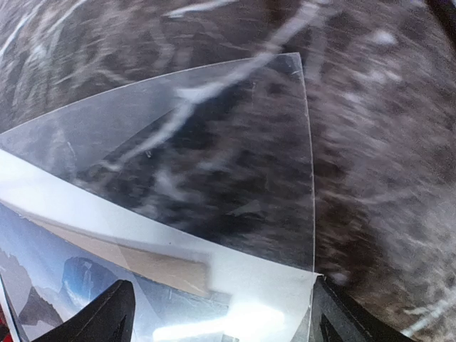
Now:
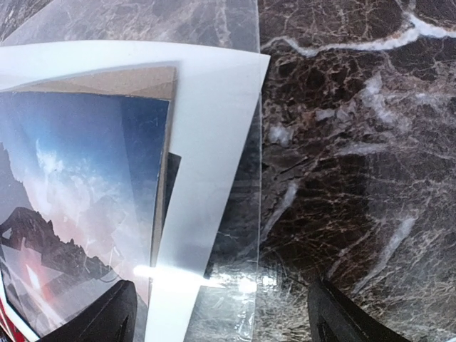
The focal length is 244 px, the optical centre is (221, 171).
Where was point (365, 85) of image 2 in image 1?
[156, 180]
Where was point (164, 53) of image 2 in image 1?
[50, 192]
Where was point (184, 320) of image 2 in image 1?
out of view
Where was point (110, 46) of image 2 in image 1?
[25, 189]
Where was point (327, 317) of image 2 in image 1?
on the gripper
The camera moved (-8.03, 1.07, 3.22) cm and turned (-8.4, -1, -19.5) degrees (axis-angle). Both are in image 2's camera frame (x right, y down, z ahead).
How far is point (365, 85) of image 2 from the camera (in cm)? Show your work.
Match in image 1: (156, 180)
Lens distortion: too large to triangulate
Depth by eye ≈ 7.8 cm
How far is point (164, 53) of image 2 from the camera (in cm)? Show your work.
Match in image 1: (50, 192)
Lens distortion: too large to triangulate
Depth by eye ≈ 10.2 cm
